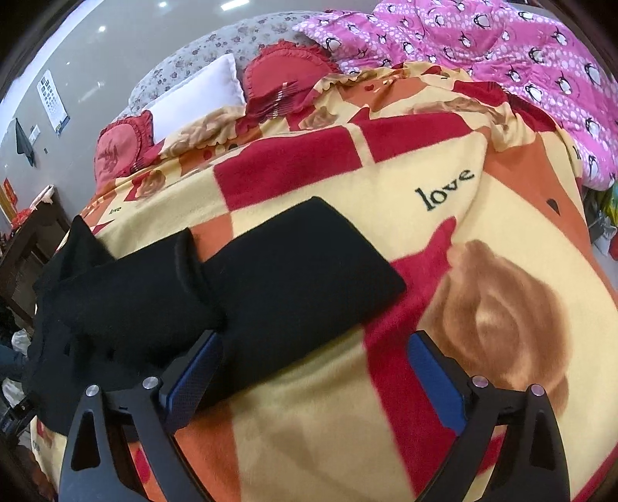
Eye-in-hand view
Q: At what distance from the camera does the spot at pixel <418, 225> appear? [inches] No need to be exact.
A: Relative to the camera, the spot at pixel <418, 225> sits at a depth of 6 in.
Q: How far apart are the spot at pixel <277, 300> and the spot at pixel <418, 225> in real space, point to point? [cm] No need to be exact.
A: The spot at pixel <277, 300> and the spot at pixel <418, 225> are 11 cm apart.
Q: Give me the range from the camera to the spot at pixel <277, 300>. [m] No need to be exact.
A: The estimated depth of the spot at pixel <277, 300> from the camera is 0.13 m.
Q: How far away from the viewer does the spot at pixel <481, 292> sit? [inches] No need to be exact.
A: The camera is separated from the spot at pixel <481, 292> by 4 in.
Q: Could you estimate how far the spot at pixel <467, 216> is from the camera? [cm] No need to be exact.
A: The depth of the spot at pixel <467, 216> is 14 cm.
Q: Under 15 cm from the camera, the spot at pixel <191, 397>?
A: yes
